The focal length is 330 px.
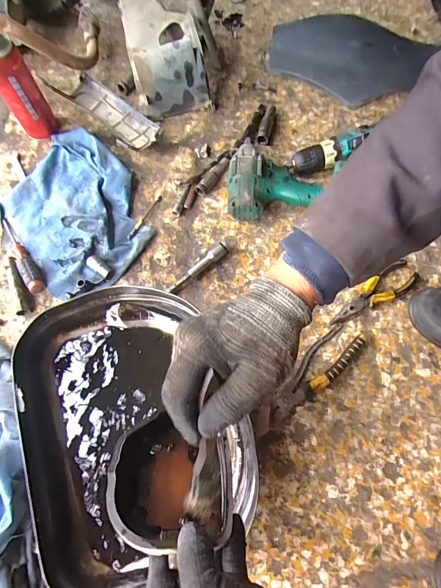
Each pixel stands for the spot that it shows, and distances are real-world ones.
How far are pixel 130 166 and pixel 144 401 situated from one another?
1.366 feet

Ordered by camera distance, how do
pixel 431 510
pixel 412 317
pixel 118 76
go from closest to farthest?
pixel 431 510 → pixel 412 317 → pixel 118 76

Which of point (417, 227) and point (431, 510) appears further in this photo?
point (431, 510)

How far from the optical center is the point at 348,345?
1.604 feet

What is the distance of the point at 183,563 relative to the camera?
22.5 centimetres

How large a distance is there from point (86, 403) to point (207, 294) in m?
0.234

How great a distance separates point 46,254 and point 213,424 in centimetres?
44.5

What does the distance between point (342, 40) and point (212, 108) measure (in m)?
0.266

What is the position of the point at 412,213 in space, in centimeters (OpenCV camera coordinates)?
(13.6, -5.6, 24.2)

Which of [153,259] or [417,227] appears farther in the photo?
[153,259]

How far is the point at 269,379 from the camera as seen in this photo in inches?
8.26

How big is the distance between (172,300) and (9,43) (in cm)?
45.1

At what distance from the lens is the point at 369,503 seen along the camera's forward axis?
40.7cm

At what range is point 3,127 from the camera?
65.3cm

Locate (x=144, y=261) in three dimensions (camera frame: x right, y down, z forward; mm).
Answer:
(-124, -50, 546)

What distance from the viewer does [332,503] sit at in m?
0.410

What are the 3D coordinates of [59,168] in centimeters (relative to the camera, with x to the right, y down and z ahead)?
(-28.1, -21.5, 60.2)

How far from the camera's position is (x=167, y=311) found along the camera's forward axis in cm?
46.3

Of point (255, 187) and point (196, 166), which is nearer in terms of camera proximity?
point (255, 187)

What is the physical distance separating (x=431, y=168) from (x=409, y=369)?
33.6 cm

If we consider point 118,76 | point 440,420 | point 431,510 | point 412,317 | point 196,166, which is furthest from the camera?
point 118,76

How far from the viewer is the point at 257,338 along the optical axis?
21.6 cm

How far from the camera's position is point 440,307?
46.6 cm
